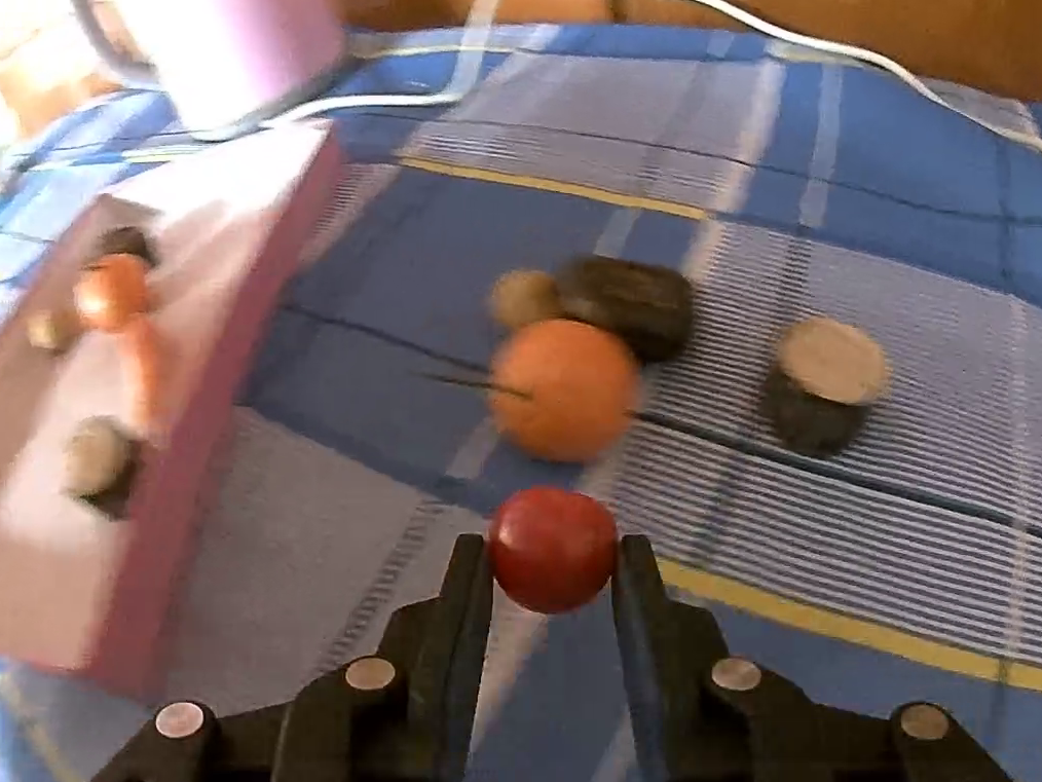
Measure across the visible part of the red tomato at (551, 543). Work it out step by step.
True span ≈ 2.3 cm
Opposite edges: (538, 611), (563, 490)
Span in the image = √((563 − 538)² + (611 − 490)²) = 124 px
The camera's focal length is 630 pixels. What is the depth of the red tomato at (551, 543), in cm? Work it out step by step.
Depth = focal length × true span ÷ span in the image = 630 × 2.3 ÷ 124 = 11.7 cm
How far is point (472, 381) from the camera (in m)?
0.21
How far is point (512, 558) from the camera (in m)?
0.11
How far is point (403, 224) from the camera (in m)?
0.28
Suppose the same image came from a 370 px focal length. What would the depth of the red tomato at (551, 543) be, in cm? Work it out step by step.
Depth = focal length × true span ÷ span in the image = 370 × 2.3 ÷ 124 = 6.9 cm
